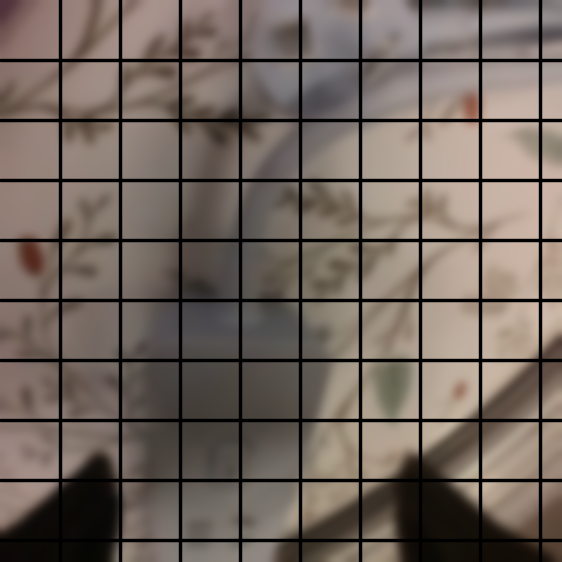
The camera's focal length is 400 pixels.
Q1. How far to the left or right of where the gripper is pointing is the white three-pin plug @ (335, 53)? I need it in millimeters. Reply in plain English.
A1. It's 17mm to the right.

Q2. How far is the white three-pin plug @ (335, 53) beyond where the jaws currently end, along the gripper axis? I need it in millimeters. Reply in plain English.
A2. That'd be 29mm.

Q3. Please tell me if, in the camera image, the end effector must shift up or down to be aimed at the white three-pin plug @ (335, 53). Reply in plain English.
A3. It's up.

